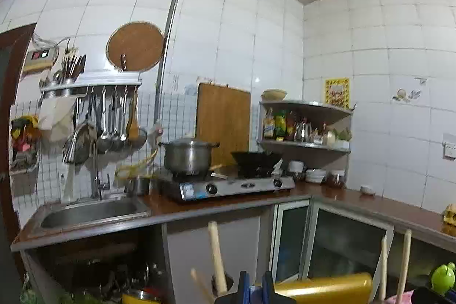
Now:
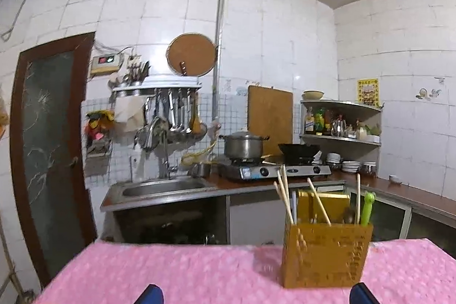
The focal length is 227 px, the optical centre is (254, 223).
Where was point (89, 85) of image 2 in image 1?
[20, 85]
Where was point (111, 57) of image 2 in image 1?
[46, 51]
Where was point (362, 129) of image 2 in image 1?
[329, 134]
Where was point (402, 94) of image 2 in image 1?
[377, 95]
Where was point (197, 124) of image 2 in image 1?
[135, 129]
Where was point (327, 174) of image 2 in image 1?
[289, 188]
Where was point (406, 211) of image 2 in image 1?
[387, 230]
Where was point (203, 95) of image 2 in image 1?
[144, 95]
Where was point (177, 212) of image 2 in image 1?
[103, 246]
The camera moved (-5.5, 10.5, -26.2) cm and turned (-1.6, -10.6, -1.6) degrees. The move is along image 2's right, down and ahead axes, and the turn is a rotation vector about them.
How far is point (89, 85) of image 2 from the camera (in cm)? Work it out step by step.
In image 1: (20, 85)
Lens distortion: too large to triangulate
Estimated depth ≈ 96.4 cm
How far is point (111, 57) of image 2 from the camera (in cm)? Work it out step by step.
In image 1: (46, 51)
Lens distortion: too large to triangulate
Estimated depth ≈ 94.1 cm
